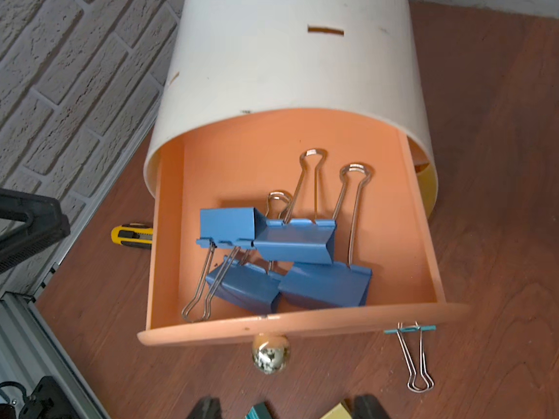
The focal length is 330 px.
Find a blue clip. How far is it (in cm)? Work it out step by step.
Pixel: (231, 227)
Endpoints: (230, 247), (232, 208)
Apparent size = √((232 - 230)² + (247 - 208)²) = 39 px
Real size ≈ 2.6 cm
Depth = focal length × real size / apparent size = 330 × 2.6 / 39 = 22.0 cm
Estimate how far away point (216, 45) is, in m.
0.21
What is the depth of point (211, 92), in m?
0.20
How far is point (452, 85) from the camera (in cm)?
41.8
